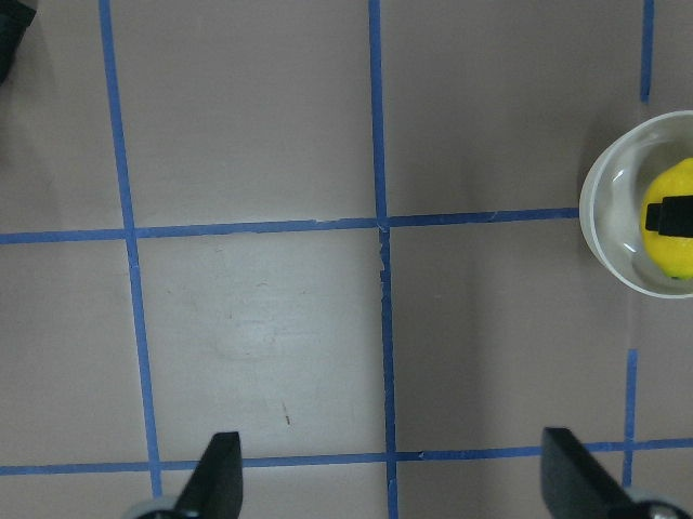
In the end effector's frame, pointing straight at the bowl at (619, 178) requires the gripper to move up.
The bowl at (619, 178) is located 41.2 cm from the end effector's fingertips.
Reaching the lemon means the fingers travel 25.2 cm to the right, 3.7 cm up and 26.5 cm forward.
